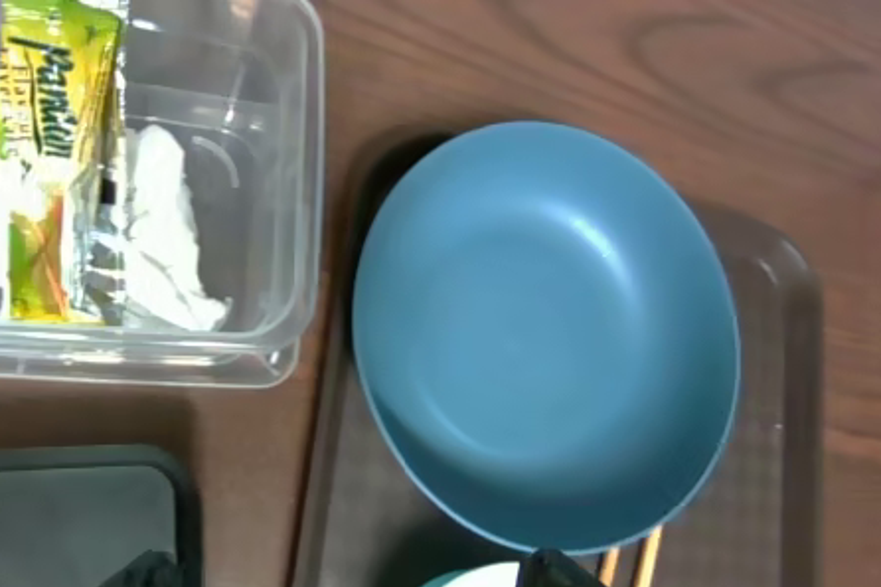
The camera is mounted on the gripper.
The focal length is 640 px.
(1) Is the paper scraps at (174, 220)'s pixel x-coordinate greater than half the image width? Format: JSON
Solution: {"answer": "no"}
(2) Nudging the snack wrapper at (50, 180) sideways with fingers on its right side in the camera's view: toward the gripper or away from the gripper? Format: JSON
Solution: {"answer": "away from the gripper"}
